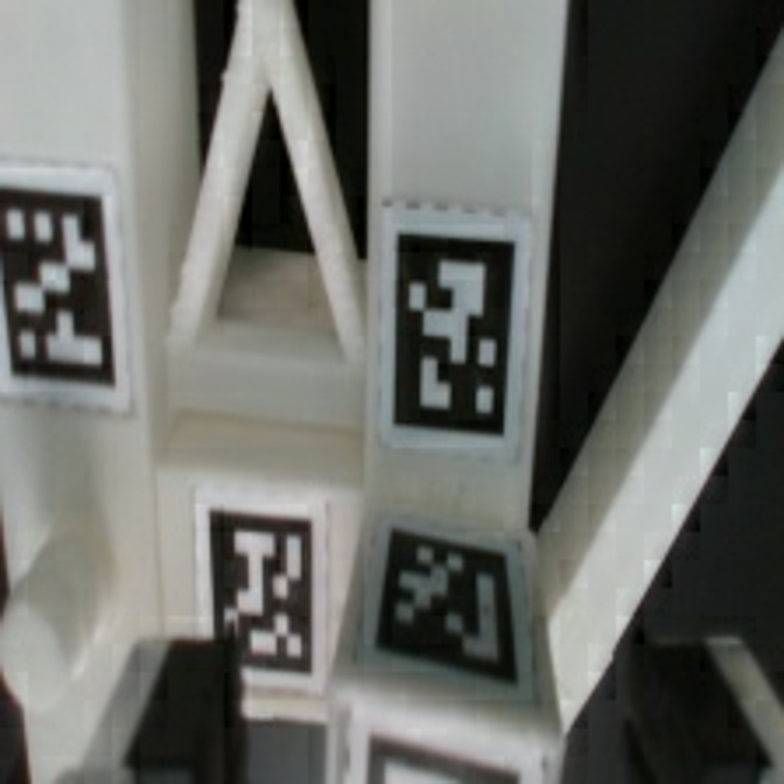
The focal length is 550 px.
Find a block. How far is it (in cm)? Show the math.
Location: (442, 673)
Opposite edges: (341, 647), (544, 647)
Size in the image = 544 - 341 = 203 px
Physical size: about 3.0 cm
Depth = focal length * physical size / size in the image = 550 * 3.0 / 203 = 8.1 cm
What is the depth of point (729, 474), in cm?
19.9
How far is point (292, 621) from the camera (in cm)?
11.4
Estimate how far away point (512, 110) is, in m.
0.09
